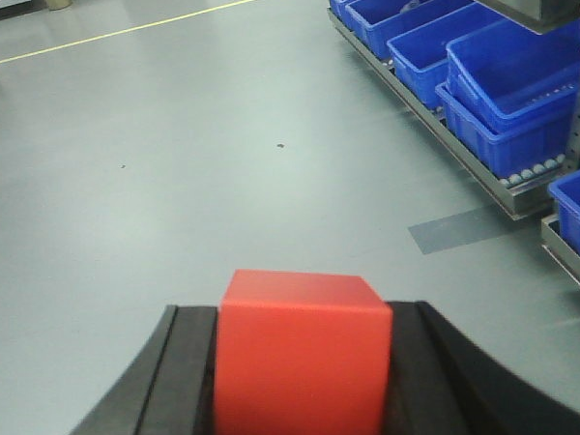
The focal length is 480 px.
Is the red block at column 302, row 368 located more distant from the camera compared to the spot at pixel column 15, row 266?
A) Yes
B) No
B

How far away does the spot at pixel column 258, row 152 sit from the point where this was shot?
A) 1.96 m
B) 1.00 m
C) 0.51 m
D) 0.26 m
A

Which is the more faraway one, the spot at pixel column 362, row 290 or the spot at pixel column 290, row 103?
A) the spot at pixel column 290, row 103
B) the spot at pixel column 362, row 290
A

